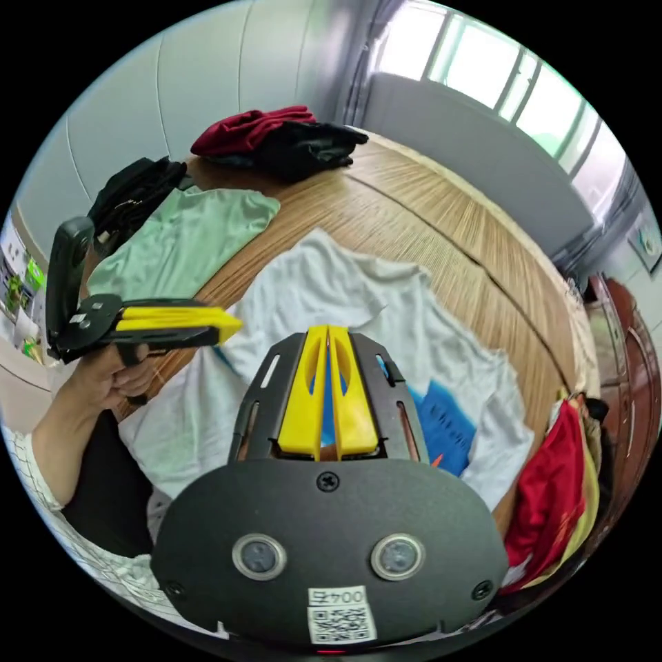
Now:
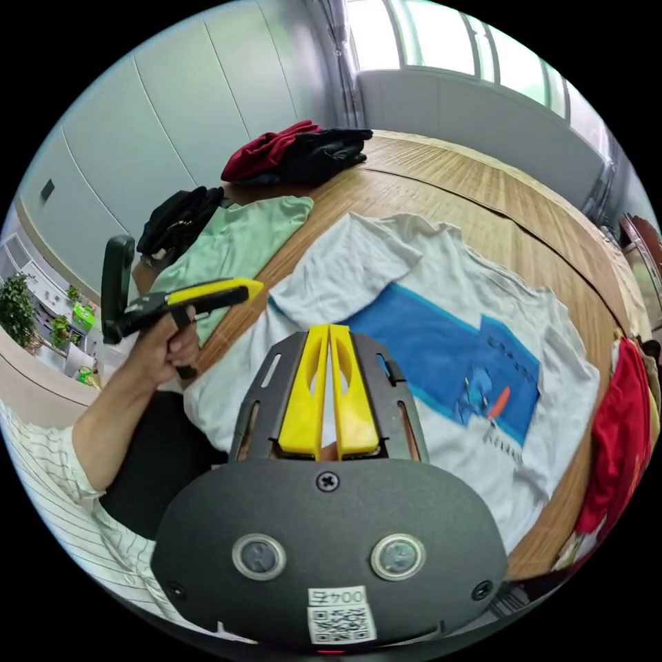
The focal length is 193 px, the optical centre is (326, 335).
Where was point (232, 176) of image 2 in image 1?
[202, 150]
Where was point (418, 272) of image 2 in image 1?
[378, 325]
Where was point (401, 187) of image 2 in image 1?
[381, 207]
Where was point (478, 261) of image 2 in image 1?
[441, 316]
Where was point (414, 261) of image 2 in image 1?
[376, 309]
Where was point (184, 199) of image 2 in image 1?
[142, 172]
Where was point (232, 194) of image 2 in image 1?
[196, 170]
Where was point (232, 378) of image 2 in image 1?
[166, 424]
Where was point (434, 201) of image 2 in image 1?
[411, 233]
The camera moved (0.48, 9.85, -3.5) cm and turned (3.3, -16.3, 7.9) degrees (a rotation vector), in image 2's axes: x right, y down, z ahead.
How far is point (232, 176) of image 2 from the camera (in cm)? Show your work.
Same point in image 1: (202, 150)
Lens distortion: too large to triangulate
Depth by eye ~ 58.1 cm
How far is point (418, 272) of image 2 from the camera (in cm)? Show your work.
Same point in image 1: (378, 325)
Lens distortion: too large to triangulate
Depth by eye ~ 34.3 cm
